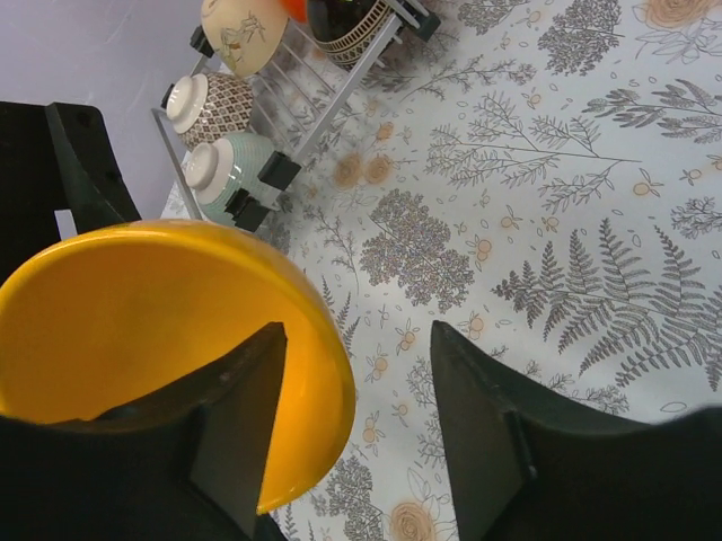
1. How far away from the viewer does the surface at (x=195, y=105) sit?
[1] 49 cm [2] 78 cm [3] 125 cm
1
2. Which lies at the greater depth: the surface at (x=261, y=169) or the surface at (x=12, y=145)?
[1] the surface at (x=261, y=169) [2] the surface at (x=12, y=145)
1
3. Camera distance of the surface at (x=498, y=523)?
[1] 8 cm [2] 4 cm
1
